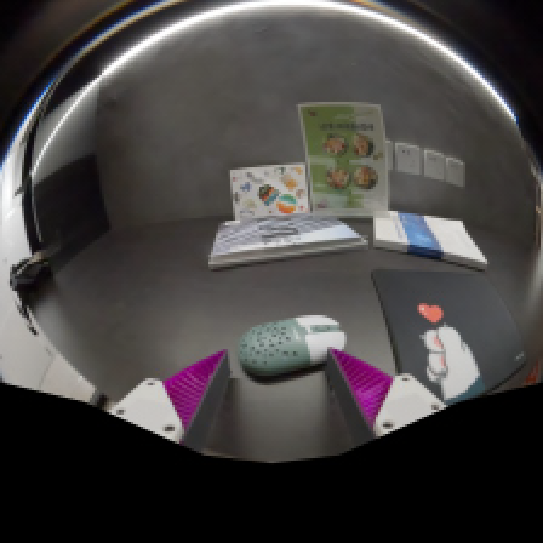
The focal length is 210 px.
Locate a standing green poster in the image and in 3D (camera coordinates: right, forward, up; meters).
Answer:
(343, 161), at (0.174, 0.449, 0.268)

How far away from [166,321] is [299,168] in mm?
499

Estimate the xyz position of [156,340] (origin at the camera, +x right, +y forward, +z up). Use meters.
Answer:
(-0.145, 0.228, -0.088)

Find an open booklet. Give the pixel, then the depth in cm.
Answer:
(282, 238), 42.5 cm

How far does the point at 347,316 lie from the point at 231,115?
60.1cm

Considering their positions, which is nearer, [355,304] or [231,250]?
[355,304]

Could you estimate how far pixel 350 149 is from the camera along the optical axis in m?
0.428

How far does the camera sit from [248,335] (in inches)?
7.61

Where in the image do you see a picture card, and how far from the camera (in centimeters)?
[267,190], 55.4 centimeters

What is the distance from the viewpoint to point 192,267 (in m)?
0.382

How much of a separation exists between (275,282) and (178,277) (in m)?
0.177

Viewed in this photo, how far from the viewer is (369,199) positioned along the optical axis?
1.591ft

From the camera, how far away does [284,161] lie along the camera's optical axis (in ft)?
1.784

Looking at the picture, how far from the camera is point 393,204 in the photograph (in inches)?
21.23

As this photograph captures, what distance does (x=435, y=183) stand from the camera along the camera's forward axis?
0.464m

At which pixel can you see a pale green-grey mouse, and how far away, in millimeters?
(289, 347), 175 millimeters

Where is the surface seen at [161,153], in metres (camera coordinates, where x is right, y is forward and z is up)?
(-0.380, 0.571, 0.401)

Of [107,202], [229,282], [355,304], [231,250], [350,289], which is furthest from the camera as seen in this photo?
[107,202]

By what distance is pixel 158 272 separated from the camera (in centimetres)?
37.7

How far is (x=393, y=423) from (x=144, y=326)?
29.9cm

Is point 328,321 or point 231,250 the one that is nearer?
point 328,321

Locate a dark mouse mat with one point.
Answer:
(452, 330)
